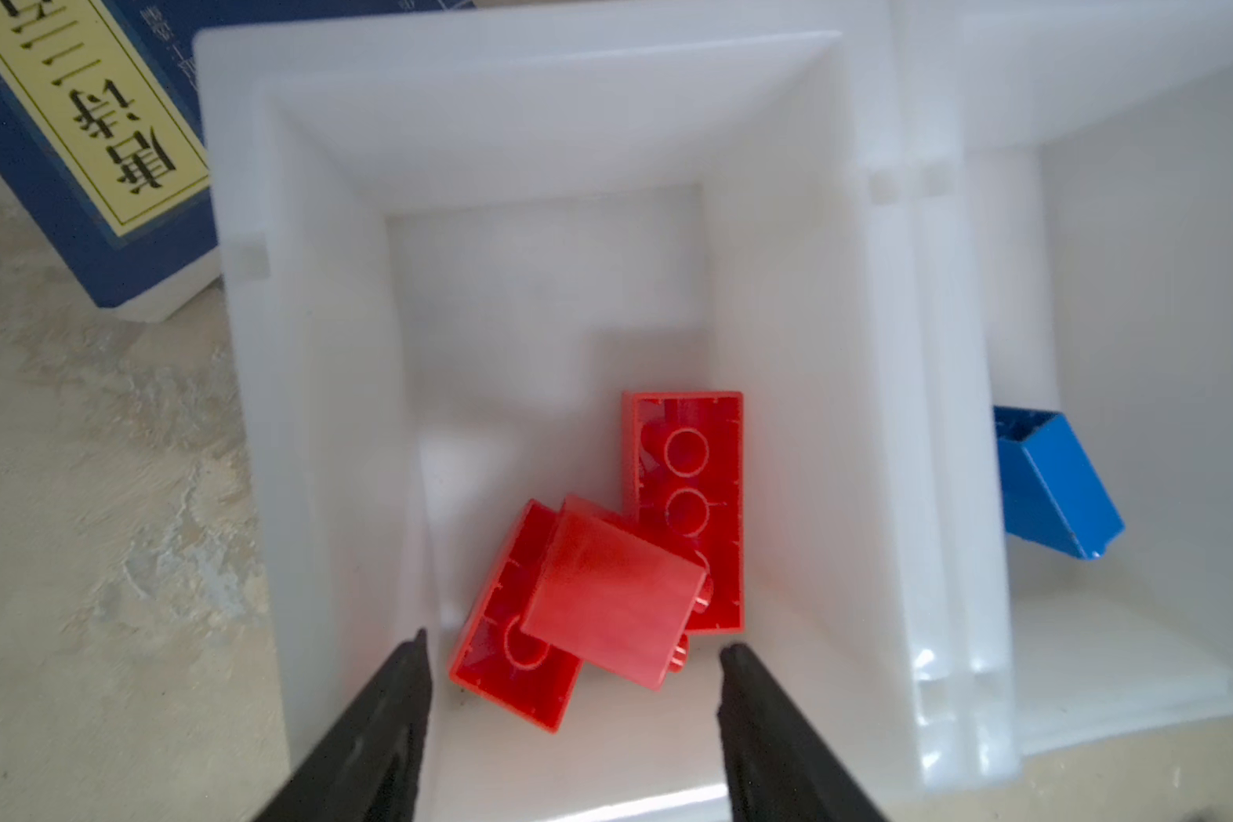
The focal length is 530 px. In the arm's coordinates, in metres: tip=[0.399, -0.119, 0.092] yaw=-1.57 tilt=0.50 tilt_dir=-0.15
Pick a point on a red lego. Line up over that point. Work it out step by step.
Red lego: pixel (616, 598)
Spot straight below the gripper: (563, 606)
Offset right in the image ≈ 0.013 m
Offset up in the image ≈ 0.002 m
Image right, in the arm's axes = (cos(yaw), sin(yaw)) = (cos(-1.57), sin(-1.57)) = (0.001, -1.000)
Image up, in the arm's axes = (-sin(yaw), cos(yaw)) = (1.000, 0.001)
Move = offset right · image right + offset up · image up = 0.013 · (0.001, -1.000) + 0.002 · (1.000, 0.001) = (0.002, -0.013) m
New position = tip + move = (0.399, -0.119) + (0.002, -0.013) = (0.401, -0.132) m
Length of the move = √(0.002² + (-0.013)²) = 0.013 m
Lined up before moving (within 0.02 m)? 0.013 < 0.02, so yes
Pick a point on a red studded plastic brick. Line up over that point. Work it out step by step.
Red studded plastic brick: pixel (506, 667)
Spot straight below the gripper: (563, 606)
Offset right in the image ≈ -0.014 m
Offset up in the image ≈ -0.019 m
Image right, in the arm's axes = (cos(yaw), sin(yaw)) = (cos(-1.57), sin(-1.57)) = (0.001, -1.000)
Image up, in the arm's axes = (-sin(yaw), cos(yaw)) = (1.000, 0.001)
Move = offset right · image right + offset up · image up = -0.014 · (0.001, -1.000) + (-0.019) · (1.000, 0.001) = (-0.019, 0.014) m
New position = tip + move = (0.399, -0.119) + (-0.019, 0.014) = (0.380, -0.105) m
Length of the move = √((-0.019)² + 0.014²) = 0.024 m
Lined up before moving (within 0.02 m)? 0.024 ≥ 0.02, so no
